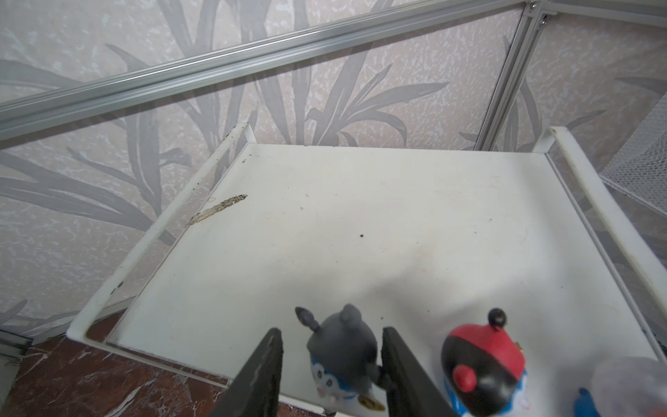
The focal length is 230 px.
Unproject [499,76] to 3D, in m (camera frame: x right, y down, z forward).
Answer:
(0.380, -0.283, 0.540)

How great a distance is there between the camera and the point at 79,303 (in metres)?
0.521

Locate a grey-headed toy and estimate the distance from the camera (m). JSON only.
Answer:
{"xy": [343, 350], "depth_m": 0.088}

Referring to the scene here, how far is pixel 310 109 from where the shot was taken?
1.433 ft

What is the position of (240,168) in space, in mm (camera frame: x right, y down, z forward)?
(-96, -39, 240)

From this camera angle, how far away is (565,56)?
44.0 cm

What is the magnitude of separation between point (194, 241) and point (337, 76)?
354 millimetres

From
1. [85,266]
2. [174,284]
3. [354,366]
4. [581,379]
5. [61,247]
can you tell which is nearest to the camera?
[354,366]

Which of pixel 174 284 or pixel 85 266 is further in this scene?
pixel 85 266

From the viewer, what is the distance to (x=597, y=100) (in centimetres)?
42.1

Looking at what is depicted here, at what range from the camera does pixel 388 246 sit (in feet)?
0.534

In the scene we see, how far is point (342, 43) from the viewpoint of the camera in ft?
1.152

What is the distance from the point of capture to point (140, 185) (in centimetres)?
41.2

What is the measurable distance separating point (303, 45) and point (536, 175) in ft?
1.060

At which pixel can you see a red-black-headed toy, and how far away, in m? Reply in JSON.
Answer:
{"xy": [483, 361], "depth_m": 0.081}

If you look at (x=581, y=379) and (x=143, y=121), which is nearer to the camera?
(x=581, y=379)

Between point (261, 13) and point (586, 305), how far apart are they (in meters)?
0.432

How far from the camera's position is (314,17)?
349mm

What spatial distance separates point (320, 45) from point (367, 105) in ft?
0.522
